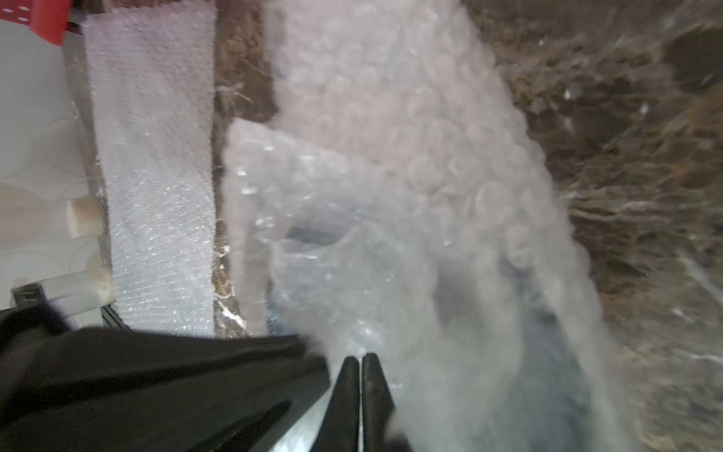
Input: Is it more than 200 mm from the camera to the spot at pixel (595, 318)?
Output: no
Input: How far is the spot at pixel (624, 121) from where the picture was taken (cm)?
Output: roughly 8.7 cm
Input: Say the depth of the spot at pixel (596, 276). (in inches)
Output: roughly 3.8 in
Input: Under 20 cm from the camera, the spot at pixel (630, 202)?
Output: yes
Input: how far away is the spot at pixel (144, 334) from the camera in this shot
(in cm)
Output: roughly 8.3 cm
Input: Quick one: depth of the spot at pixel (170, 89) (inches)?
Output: roughly 9.1 in
